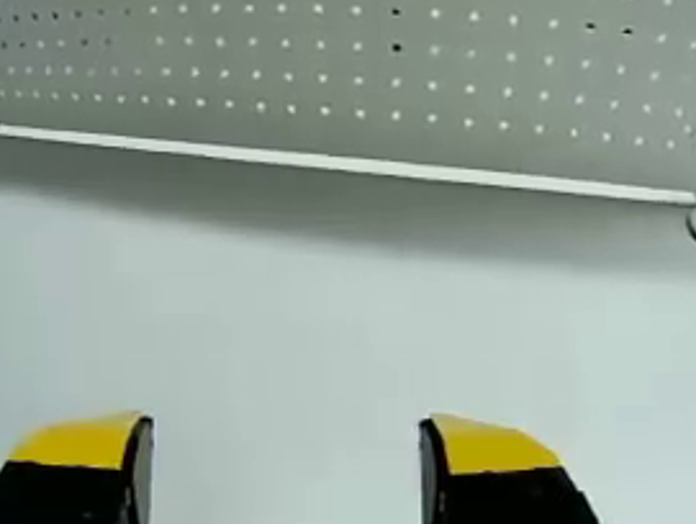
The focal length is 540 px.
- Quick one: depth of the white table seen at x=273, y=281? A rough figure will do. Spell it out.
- Thirteen inches.
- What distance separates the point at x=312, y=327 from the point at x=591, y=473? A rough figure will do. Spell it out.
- Seven inches.
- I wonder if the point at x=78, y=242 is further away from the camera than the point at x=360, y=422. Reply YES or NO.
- YES.
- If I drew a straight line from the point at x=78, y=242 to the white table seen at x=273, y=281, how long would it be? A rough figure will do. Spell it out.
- Six inches.
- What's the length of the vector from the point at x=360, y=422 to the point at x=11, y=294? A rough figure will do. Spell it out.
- Ten inches.
